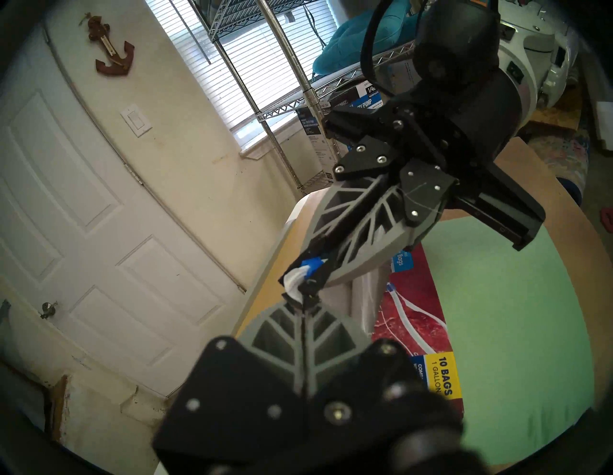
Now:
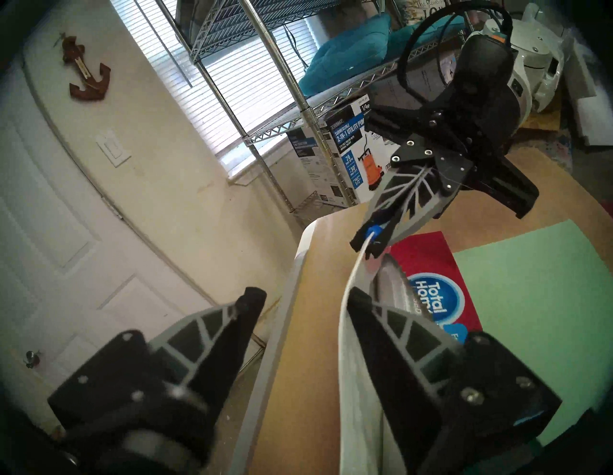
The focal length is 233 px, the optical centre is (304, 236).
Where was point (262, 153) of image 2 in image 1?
[273, 130]
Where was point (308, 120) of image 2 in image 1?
[310, 100]
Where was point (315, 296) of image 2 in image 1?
[291, 255]
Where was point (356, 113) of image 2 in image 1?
[362, 95]
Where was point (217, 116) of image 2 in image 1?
[232, 92]
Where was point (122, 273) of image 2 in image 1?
[140, 234]
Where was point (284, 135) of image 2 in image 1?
[294, 113]
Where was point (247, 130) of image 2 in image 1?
[261, 107]
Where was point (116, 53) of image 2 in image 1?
[139, 32]
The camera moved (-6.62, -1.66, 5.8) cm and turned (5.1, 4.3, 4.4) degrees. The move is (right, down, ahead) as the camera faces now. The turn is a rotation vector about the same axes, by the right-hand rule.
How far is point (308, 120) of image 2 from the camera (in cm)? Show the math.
In image 1: (310, 100)
Lens distortion: small
Corrected for the turn = (310, 100) rotated by (-5.1, -4.3, -4.4) degrees = (283, 127)
Shift in x = 283 - 308 = -25 px
Pixels from centre = 283 - 304 = -21 px
Depth = (focal length * move right - pixels from centre * move ahead) / shift = (233 * (-6.62) - (-21) * 5.8) / (-25) = (-1542.46 - (-121.8)) / (-25) = -1420.66 / (-25) = 56.8 cm
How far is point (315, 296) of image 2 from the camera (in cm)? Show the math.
In image 1: (291, 255)
Lens distortion: small
Corrected for the turn = (291, 255) rotated by (-5.1, -4.3, -4.4) degrees = (275, 278)
Shift in x = 275 - 315 = -40 px
Pixels from centre = 275 - 304 = -29 px
Depth = (focal length * move right - pixels from centre * move ahead) / shift = (233 * (-6.62) - (-29) * 5.8) / (-40) = (-1542.46 - (-168.2)) / (-40) = -1374.26 / (-40) = 34.4 cm
